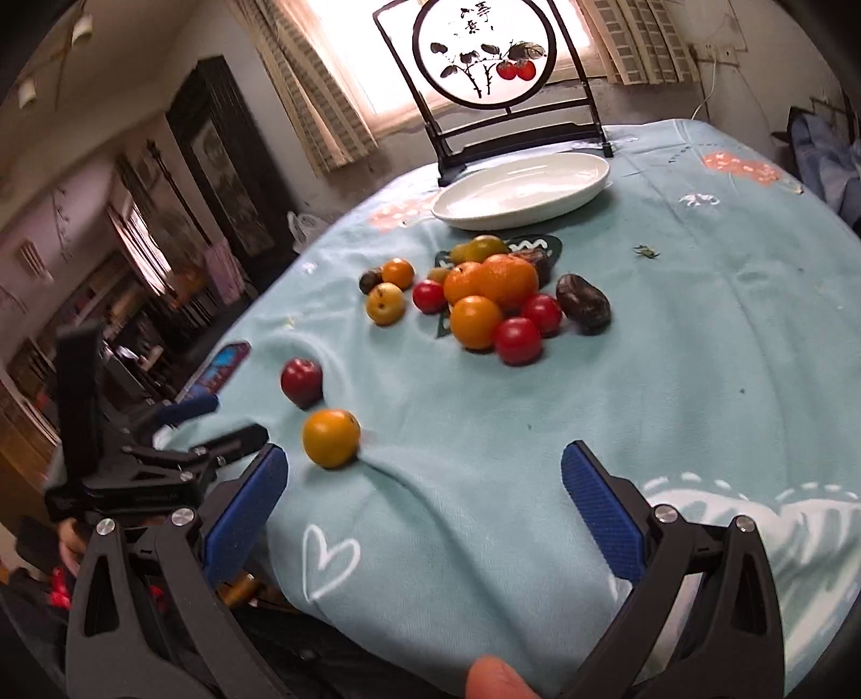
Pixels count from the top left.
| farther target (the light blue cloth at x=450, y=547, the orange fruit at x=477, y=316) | The orange fruit. |
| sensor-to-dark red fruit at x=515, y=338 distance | 8 in. |
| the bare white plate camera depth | 17 in. |
